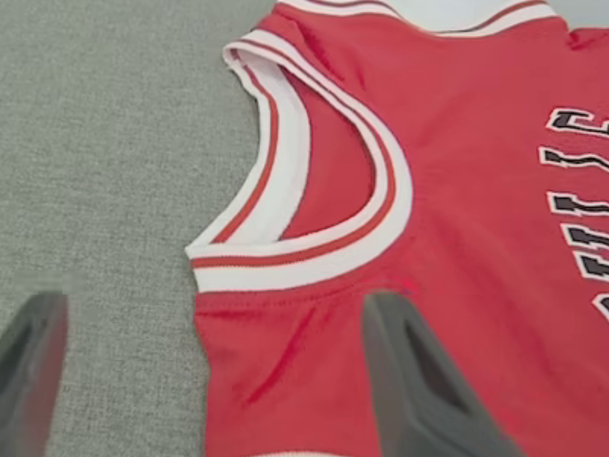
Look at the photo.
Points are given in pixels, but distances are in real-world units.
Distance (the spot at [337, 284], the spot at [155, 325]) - 2 inches
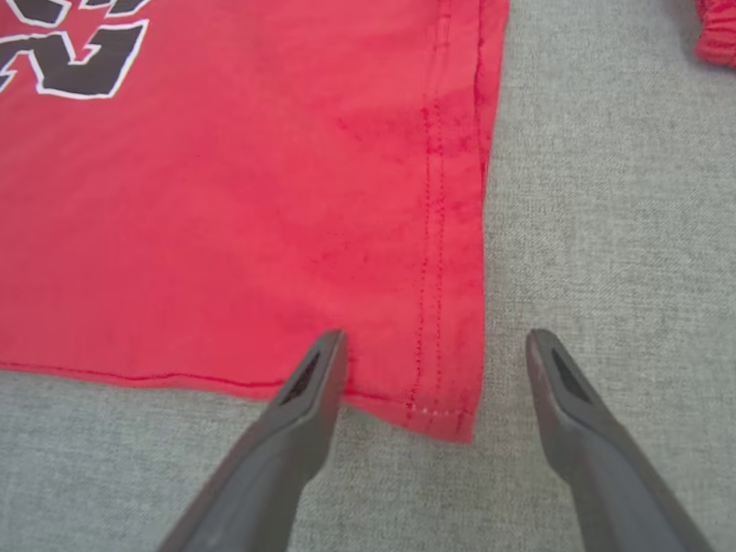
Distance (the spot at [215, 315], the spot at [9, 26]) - 7 inches
